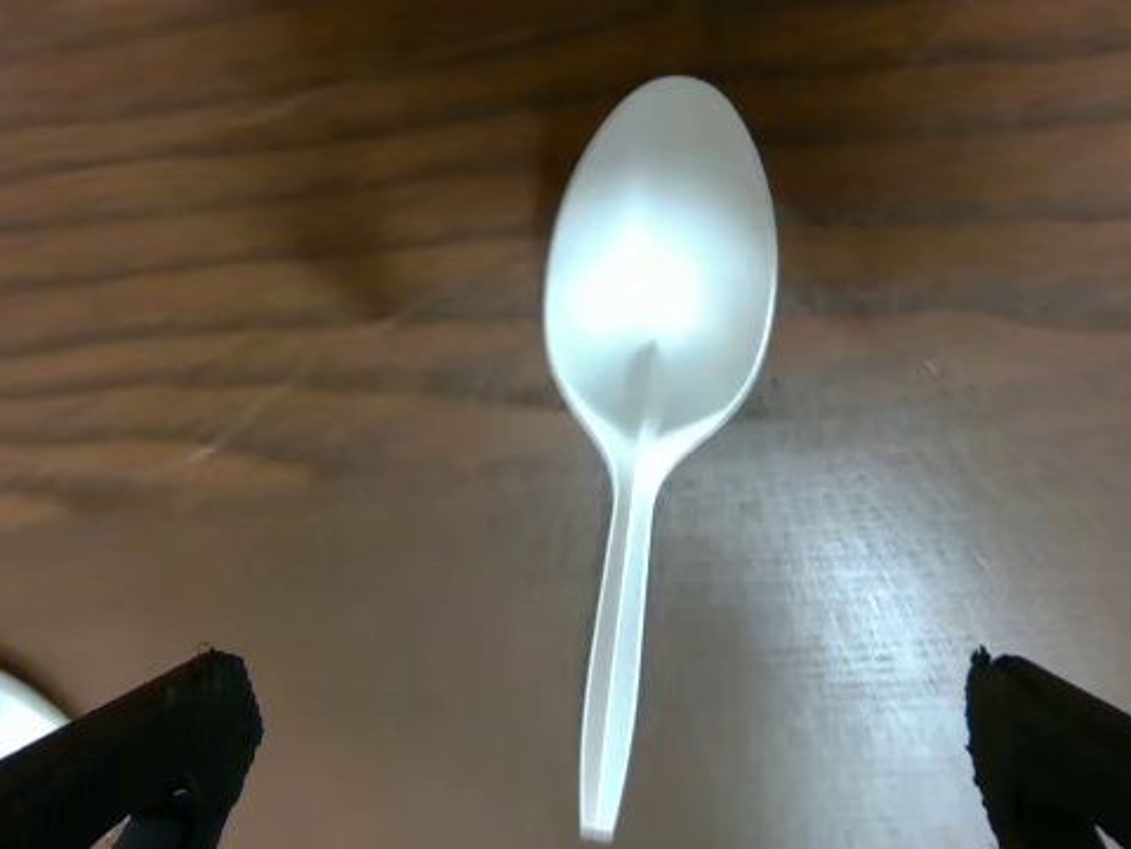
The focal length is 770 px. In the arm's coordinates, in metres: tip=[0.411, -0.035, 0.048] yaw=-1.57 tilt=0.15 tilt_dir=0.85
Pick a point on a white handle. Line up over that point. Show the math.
White handle: pixel (625, 576)
Spot straight below the gripper: (631, 497)
Offset right in the picture ≈ -0.001 m
Offset up in the picture ≈ -0.018 m
Picture right, in the arm's axes = (cos(yaw), sin(yaw)) = (cos(-1.57), sin(-1.57)) = (0.001, -1.000)
Picture up, in the arm's axes = (-sin(yaw), cos(yaw)) = (1.000, 0.001)
Move = offset right × picture right + offset up × picture up = -0.001 × (0.001, -1.000) + (-0.018) × (1.000, 0.001) = (-0.018, 0.001) m
Goal = tip + move = (0.411, -0.035) + (-0.018, 0.001) = (0.393, -0.034) m
Length of the move = √((-0.018)² + 0.001²) = 0.018 m
Lined up before moving (within 0.02 m)? 0.018 < 0.02, so yes
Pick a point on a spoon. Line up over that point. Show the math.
Spoon: pixel (667, 248)
Spot straight below the gripper: (631, 497)
Offset right in the picture ≈ 0.005 m
Offset up in the picture ≈ 0.049 m
Picture right, in the arm's axes = (cos(yaw), sin(yaw)) = (cos(-1.57), sin(-1.57)) = (0.001, -1.000)
Picture up, in the arm's axes = (-sin(yaw), cos(yaw)) = (1.000, 0.001)
Move = offset right × picture right + offset up × picture up = 0.005 × (0.001, -1.000) + 0.049 × (1.000, 0.001) = (0.049, -0.005) m
Goal = tip + move = (0.411, -0.035) + (0.049, -0.005) = (0.460, -0.040) m
Length of the move = √(0.049² + (-0.005)²) = 0.049 m
Lined up before moving (within 0.02 m)? 0.049 ≥ 0.02, so no
